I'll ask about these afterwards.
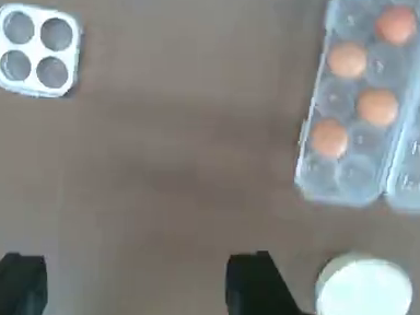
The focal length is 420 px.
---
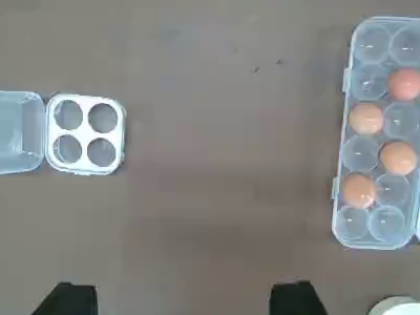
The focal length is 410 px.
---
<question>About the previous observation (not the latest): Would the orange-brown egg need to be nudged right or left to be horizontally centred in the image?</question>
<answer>left</answer>
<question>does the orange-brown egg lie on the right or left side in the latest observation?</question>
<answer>right</answer>
